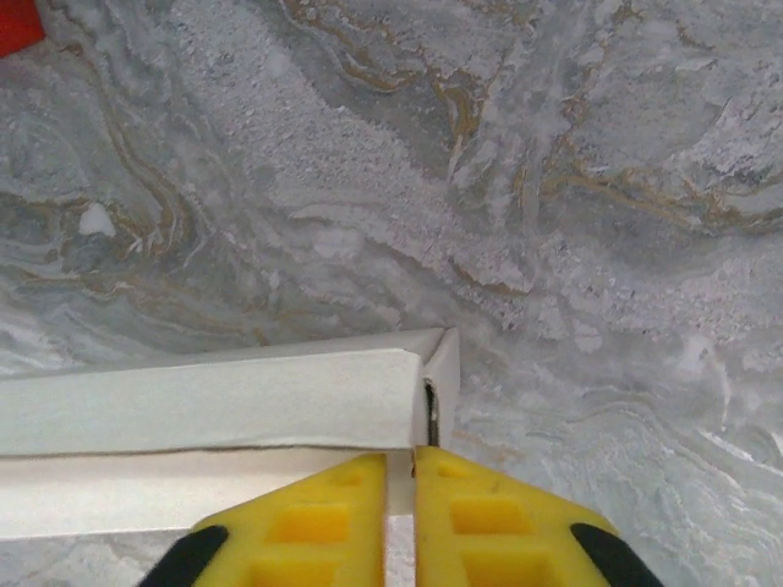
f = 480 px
The distance from the camera to the red block at (20,21) is 241 millimeters.
Laterally, the red block at (20,21) lies away from the gripper tips by 189 millimeters left.
In the wrist camera frame, the gripper points at the red block at (20,21) by going up.
